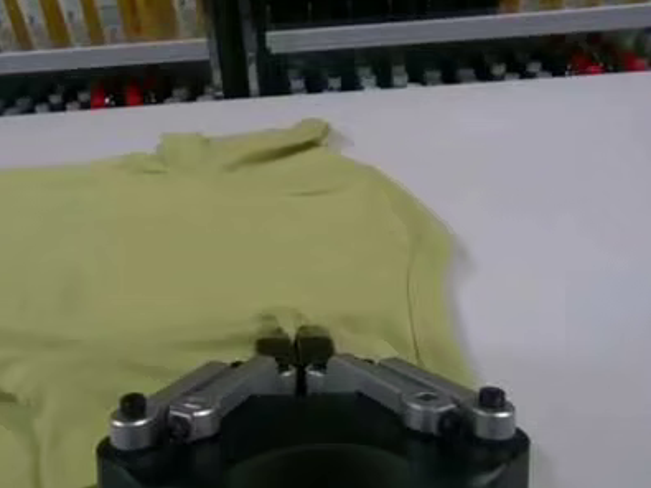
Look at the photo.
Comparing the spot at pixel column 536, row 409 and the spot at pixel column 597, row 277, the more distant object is the spot at pixel column 597, row 277.
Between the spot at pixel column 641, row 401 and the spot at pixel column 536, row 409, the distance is 48 mm.
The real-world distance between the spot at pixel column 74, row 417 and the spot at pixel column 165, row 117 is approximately 351 mm.
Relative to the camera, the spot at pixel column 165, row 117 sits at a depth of 533 mm.
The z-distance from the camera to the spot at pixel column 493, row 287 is 326 mm.
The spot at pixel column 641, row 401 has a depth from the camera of 263 mm.
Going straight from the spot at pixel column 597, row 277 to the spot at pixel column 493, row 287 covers 61 mm.
